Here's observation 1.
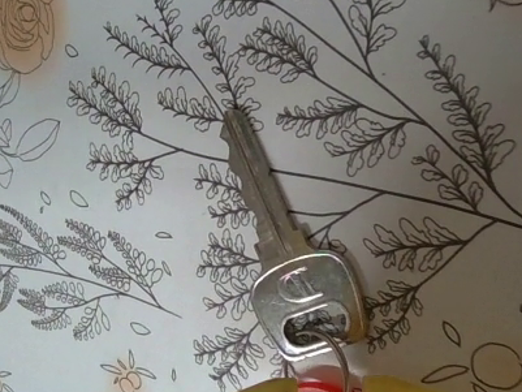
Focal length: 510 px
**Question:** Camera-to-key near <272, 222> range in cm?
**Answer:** Roughly 10.5 cm.

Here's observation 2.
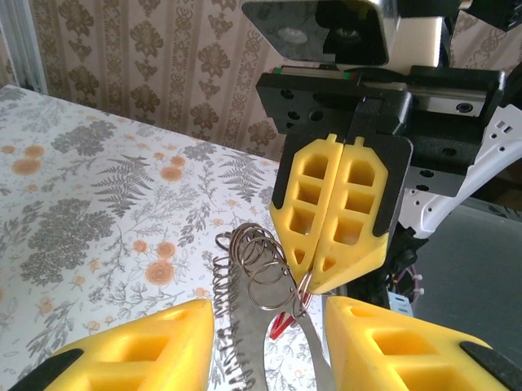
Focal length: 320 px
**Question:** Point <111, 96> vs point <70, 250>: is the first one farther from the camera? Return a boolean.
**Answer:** True

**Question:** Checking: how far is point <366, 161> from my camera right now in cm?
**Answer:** Roughly 12.6 cm.

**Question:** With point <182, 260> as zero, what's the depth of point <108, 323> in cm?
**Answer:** Roughly -9.2 cm.

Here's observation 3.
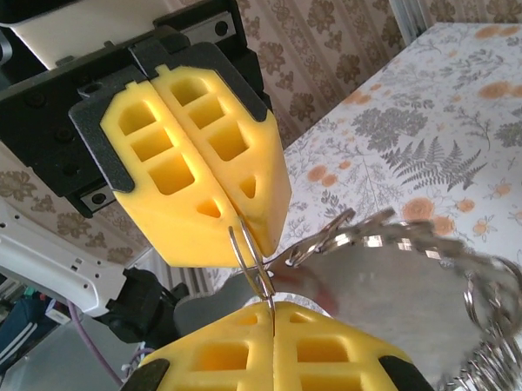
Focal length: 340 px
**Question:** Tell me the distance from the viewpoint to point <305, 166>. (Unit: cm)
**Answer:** Roughly 66.3 cm.

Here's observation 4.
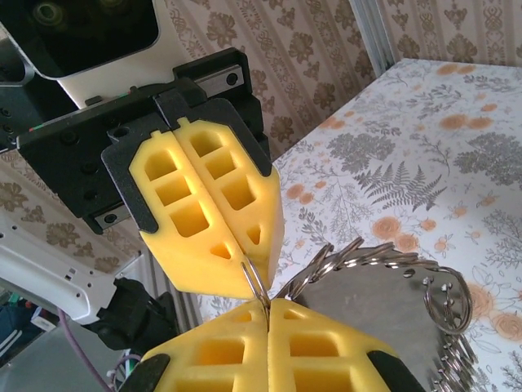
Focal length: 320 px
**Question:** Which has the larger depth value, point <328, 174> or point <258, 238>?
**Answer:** Point <328, 174>.

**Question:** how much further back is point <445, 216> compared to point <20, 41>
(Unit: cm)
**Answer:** Roughly 33.9 cm.

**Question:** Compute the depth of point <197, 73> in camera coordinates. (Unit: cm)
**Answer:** Roughly 14.5 cm.

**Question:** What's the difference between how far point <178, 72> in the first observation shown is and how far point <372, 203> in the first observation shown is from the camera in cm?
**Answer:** Roughly 2.1 cm.

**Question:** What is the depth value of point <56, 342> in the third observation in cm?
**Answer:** Roughly 77.1 cm.

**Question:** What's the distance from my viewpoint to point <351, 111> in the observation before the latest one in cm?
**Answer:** Roughly 69.3 cm.

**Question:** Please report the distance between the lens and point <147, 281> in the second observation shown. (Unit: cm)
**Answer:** Roughly 45.1 cm.

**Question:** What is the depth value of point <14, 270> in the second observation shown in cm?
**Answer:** Roughly 41.3 cm.

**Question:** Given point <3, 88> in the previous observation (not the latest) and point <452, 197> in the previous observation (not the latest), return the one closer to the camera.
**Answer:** Point <3, 88> in the previous observation (not the latest).

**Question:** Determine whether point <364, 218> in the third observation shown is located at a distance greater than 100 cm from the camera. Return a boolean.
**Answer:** False

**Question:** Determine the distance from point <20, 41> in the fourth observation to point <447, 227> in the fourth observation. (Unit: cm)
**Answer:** Roughly 46.4 cm.

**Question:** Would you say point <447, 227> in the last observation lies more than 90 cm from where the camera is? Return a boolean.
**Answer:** False

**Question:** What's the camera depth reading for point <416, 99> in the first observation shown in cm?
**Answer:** Roughly 8.6 cm.

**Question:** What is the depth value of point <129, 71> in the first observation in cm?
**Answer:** Roughly 12.1 cm.

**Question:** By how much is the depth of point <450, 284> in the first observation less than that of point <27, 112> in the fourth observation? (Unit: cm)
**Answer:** 9.9 cm.

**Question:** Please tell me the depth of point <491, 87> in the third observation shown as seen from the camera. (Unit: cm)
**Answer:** Roughly 51.2 cm.

